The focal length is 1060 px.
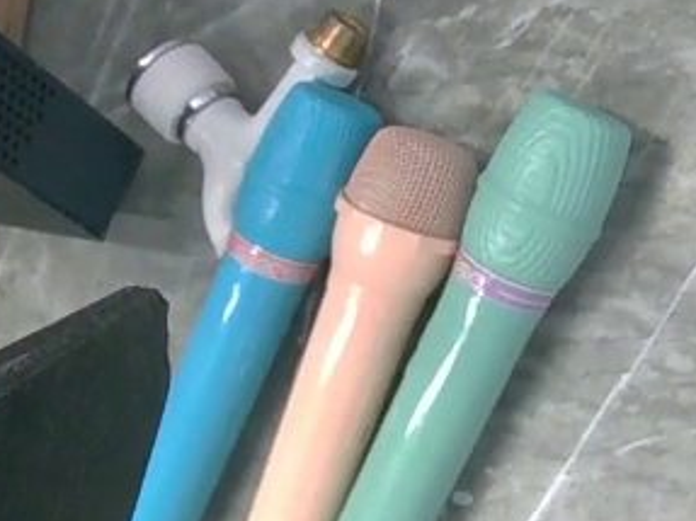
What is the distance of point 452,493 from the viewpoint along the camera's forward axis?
39.7cm

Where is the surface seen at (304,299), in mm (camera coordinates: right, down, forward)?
(-16, 15, 430)

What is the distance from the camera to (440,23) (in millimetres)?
403

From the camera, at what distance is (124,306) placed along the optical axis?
0.469 feet

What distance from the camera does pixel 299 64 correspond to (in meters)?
0.42

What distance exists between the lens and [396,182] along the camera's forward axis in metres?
0.36

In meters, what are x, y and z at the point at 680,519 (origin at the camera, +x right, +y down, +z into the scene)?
(0.112, 0.087, 0.349)

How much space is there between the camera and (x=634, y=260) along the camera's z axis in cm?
35.8

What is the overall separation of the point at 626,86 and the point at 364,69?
111 mm

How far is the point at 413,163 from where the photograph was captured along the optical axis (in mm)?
362

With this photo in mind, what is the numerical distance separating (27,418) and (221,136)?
0.32 metres

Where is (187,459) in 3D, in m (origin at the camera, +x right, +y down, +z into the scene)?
(-0.060, 0.076, 0.430)

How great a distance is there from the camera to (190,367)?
0.42 meters

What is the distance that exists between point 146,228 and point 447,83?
16.0 cm

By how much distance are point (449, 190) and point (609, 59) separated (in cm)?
7.6

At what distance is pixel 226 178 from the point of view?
433 mm

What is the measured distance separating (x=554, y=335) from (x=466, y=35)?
0.12 meters

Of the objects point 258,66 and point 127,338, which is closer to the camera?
point 127,338

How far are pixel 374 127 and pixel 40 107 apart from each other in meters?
0.13
